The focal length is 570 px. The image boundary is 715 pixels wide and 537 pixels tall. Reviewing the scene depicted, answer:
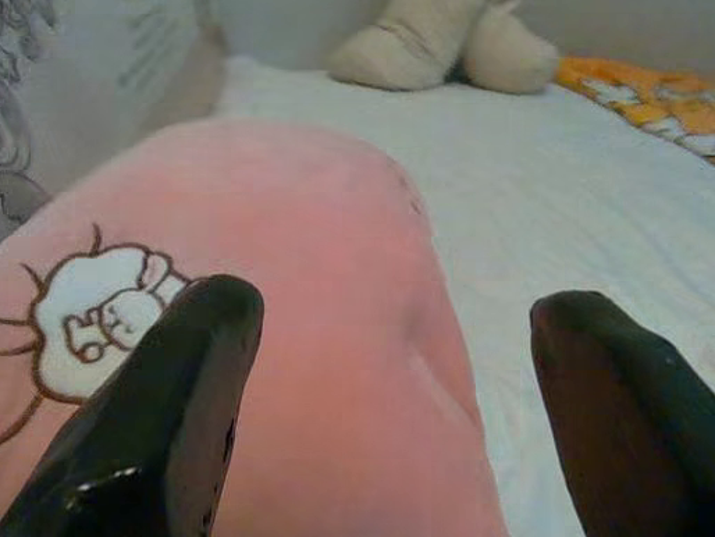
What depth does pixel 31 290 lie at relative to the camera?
0.777 feet

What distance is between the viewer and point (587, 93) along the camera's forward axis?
1221 mm

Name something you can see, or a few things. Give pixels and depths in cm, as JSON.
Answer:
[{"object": "pillow", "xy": [302, 358], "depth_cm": 24.0}]

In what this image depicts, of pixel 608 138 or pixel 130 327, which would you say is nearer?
pixel 130 327

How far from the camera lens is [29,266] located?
24.7cm

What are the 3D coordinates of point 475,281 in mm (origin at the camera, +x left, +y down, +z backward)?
(-108, 12, -524)

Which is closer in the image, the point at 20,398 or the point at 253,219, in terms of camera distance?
the point at 20,398

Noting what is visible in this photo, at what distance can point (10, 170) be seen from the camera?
317 mm

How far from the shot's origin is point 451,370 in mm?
290

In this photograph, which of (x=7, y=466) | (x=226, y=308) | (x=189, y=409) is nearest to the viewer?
(x=189, y=409)

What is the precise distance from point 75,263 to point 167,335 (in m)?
0.203

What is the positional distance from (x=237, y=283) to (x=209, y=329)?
25 mm

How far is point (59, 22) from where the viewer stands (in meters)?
0.415

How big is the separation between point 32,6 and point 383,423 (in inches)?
14.24

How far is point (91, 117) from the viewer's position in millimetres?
448

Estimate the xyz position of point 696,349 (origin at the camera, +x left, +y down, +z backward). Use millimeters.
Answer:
(-274, 66, -465)

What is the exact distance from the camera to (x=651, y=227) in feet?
2.217

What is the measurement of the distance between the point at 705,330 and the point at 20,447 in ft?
1.676
